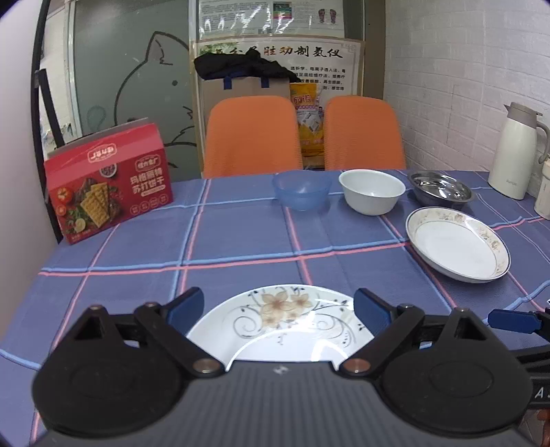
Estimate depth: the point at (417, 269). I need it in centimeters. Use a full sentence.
From the lens, the point at (417, 269) is about 29.6 centimeters away.

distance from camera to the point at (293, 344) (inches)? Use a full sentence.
The depth of the point at (293, 344) is 8.3 inches.

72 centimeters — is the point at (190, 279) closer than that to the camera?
yes

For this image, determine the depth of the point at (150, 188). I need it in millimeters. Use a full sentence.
The depth of the point at (150, 188) is 414 millimeters.

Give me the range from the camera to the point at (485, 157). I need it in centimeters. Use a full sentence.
The distance between the lens and the point at (485, 157) is 66.5 centimeters.

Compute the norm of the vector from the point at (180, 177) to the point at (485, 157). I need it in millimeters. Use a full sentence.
The point at (180, 177) and the point at (485, 157) sit about 1578 millimeters from each other.

